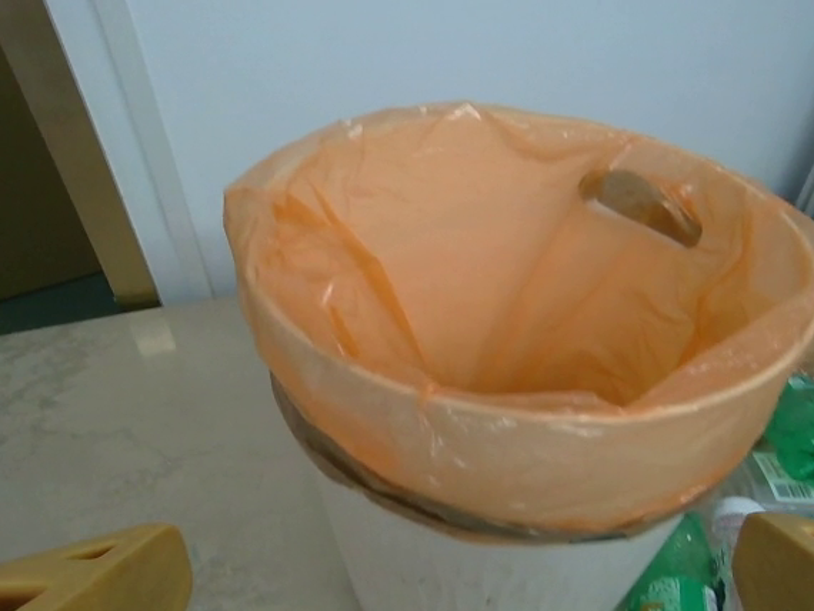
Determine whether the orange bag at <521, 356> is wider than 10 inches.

no

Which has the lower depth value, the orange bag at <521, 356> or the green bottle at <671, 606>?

the green bottle

